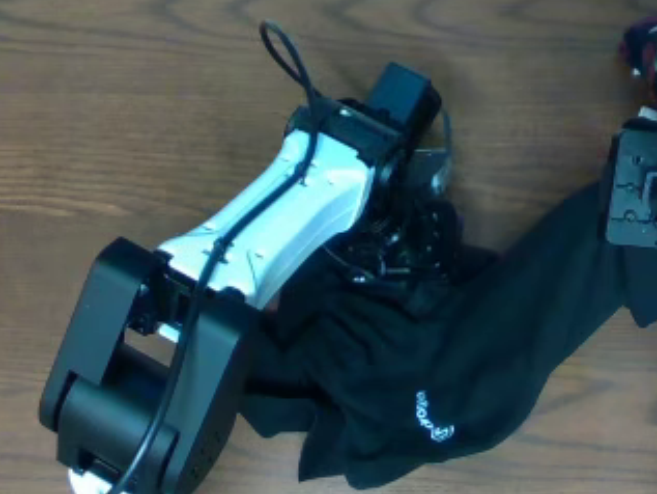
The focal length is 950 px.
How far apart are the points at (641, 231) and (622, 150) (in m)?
0.047
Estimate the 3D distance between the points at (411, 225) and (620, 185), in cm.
27.3
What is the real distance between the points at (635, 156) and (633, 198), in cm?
2.3
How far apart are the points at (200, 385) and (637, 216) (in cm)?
26.0
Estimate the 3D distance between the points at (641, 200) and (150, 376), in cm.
29.2
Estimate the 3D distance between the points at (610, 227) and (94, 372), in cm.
29.6
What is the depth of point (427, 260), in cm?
79.5
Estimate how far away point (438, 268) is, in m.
0.787
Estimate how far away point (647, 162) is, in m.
0.531
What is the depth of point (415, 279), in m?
0.813
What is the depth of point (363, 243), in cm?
78.2
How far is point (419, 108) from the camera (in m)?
0.743
